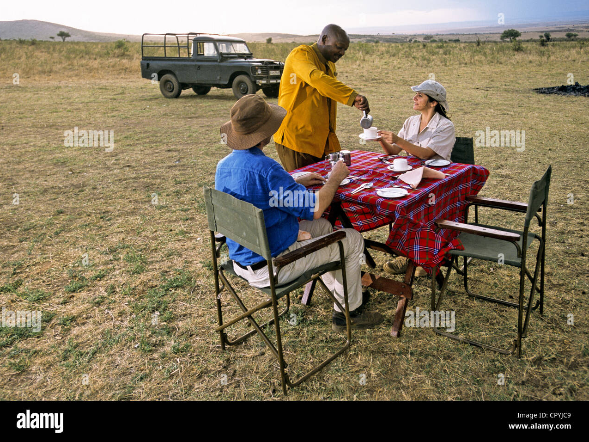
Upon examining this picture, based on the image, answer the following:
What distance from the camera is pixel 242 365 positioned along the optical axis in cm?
268

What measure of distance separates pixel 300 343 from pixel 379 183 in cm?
116

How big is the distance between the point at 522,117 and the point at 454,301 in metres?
7.78

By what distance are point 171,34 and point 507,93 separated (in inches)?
398

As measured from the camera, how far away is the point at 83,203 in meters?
5.41

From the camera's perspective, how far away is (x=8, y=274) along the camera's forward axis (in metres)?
3.79

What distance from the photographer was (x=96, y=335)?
2978mm

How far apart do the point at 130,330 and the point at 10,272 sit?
1.62 m

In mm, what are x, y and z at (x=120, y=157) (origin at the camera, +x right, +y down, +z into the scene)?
(-2987, -1092, 7542)

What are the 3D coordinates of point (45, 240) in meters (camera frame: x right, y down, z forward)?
(-2.51, 0.20, 4.42)

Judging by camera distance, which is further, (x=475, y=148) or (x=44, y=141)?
(x=44, y=141)

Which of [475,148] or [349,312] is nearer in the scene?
[349,312]

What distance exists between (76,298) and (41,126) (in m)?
8.58

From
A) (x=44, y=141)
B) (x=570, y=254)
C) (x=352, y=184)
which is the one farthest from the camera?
(x=44, y=141)

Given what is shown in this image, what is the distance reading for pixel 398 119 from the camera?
9.69 metres

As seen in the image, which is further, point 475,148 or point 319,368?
point 475,148

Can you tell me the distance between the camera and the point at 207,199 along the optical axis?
241cm

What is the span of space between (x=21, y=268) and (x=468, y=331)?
147 inches

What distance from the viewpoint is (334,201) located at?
2817 millimetres

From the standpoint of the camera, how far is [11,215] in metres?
5.08

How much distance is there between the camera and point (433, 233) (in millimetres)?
2769

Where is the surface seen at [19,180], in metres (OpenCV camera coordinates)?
(-4.02, -0.60, 6.41)
